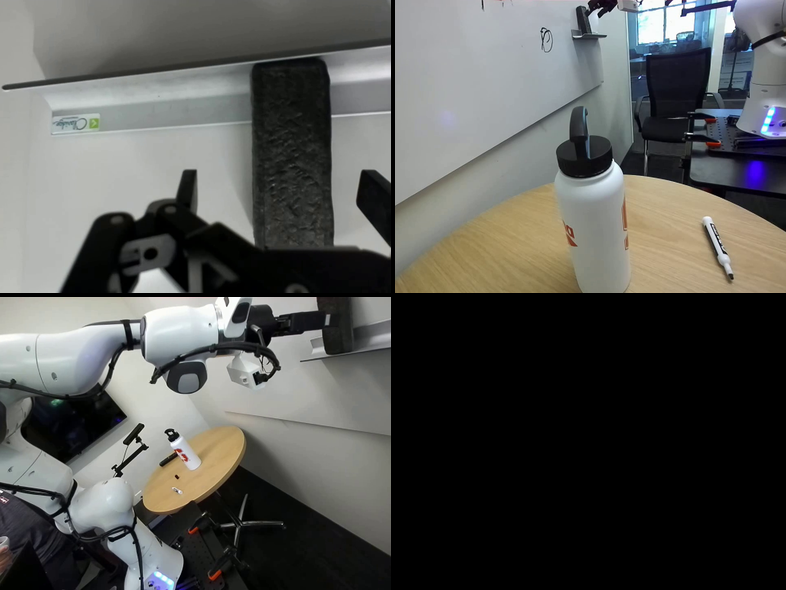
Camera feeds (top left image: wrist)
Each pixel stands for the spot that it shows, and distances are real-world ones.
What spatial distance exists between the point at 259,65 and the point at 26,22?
0.266 m

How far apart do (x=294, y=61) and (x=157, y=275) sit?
20.8 centimetres

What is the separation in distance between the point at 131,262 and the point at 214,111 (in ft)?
0.509

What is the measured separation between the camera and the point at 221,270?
8.2 centimetres

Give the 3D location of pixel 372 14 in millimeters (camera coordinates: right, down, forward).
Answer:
(134, -100, 216)

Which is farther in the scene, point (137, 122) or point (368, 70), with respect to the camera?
point (137, 122)

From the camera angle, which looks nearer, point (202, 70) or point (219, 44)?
point (202, 70)

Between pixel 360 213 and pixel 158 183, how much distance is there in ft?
0.525

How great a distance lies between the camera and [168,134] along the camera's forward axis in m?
0.261

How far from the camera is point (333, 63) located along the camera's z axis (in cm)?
19.1

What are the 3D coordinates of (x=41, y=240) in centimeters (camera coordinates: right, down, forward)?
(-14.5, 8.9, 29.6)

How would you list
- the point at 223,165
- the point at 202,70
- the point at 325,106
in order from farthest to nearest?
the point at 223,165
the point at 202,70
the point at 325,106

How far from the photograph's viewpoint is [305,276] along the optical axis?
0.255 feet

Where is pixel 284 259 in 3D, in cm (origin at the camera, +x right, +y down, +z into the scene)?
(2.5, 3.2, 8.3)

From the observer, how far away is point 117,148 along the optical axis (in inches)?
10.89

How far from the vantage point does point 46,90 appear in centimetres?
25.9

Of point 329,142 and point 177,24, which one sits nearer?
point 329,142

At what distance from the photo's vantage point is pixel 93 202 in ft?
0.919

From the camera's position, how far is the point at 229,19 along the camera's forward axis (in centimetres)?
25.3

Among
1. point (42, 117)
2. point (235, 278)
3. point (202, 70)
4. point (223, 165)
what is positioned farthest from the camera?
point (42, 117)

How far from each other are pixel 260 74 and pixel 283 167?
61mm

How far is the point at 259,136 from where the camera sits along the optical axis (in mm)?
190

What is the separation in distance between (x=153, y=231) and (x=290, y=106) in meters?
0.119
